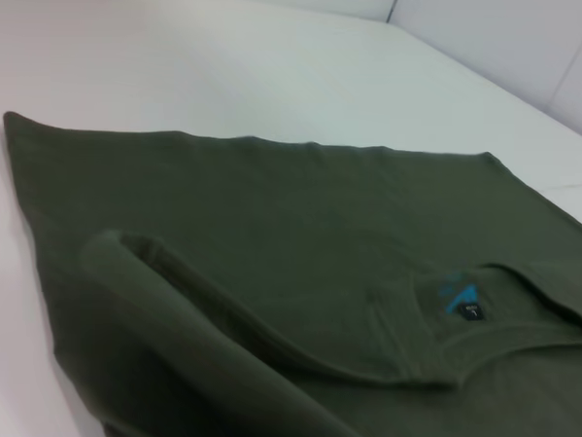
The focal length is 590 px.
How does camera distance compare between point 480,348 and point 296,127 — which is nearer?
point 480,348

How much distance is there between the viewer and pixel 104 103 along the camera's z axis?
516mm

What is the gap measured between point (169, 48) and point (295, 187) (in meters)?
0.297

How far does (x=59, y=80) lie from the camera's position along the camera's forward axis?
0.527 metres

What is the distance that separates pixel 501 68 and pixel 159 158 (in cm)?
75.9

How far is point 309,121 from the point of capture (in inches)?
24.65

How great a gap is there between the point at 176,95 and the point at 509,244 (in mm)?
338

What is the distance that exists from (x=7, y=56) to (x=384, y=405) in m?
0.449

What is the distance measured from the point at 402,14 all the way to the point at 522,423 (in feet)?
3.246

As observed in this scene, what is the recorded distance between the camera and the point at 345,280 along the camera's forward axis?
1.298ft

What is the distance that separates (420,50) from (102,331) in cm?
92.0

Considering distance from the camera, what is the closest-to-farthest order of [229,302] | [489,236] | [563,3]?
1. [229,302]
2. [489,236]
3. [563,3]

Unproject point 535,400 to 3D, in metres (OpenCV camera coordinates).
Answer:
(0.144, 0.107, 0.351)

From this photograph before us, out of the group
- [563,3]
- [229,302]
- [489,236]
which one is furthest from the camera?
[563,3]

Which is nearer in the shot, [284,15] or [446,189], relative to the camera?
[446,189]

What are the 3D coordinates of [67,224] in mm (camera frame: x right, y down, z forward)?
(-135, 4, 360)

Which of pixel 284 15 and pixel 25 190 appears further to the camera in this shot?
pixel 284 15

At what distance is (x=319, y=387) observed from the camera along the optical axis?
0.309 m

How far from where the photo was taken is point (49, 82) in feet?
1.697

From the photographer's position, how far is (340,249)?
0.427 meters

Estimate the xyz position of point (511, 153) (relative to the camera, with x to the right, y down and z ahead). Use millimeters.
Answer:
(273, -81, 739)

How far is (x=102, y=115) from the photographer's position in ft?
1.625

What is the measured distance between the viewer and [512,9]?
99.6 cm
